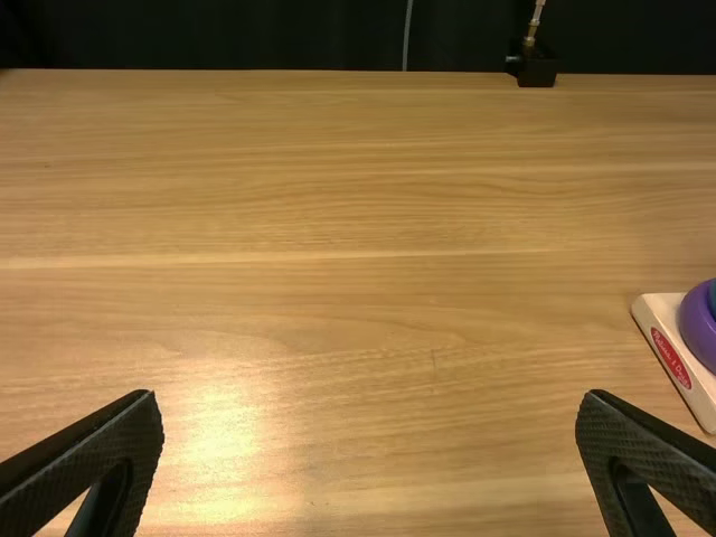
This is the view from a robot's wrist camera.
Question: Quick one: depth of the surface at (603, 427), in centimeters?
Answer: 7.3 centimeters

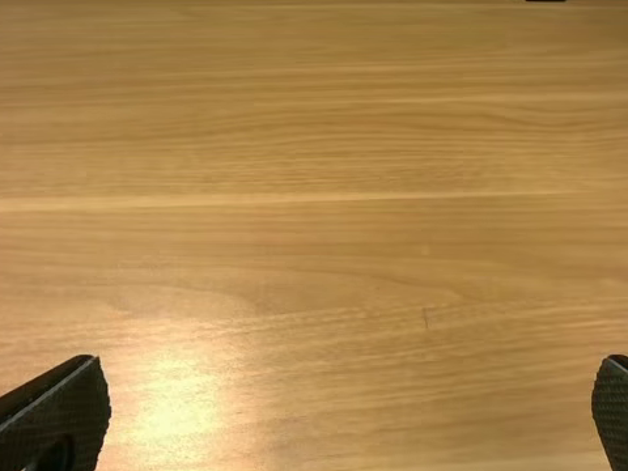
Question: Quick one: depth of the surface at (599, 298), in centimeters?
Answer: 25.5 centimeters

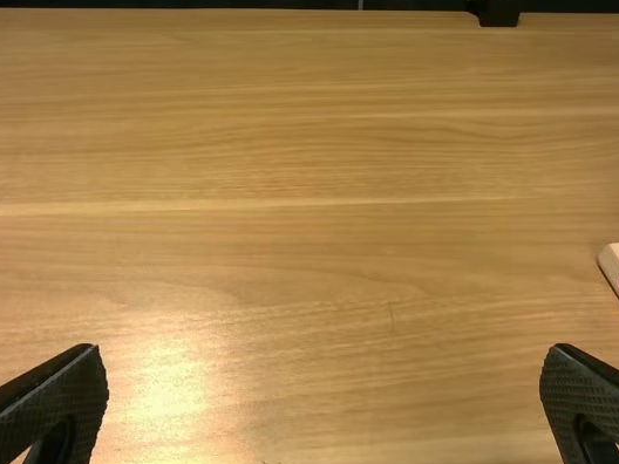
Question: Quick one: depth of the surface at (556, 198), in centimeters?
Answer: 31.9 centimeters

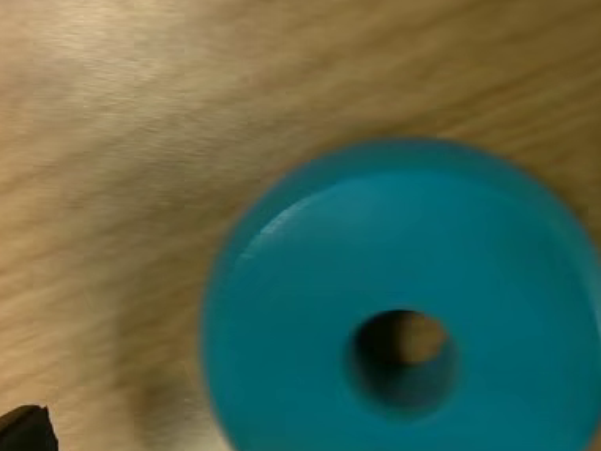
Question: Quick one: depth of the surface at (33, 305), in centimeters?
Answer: 11.2 centimeters

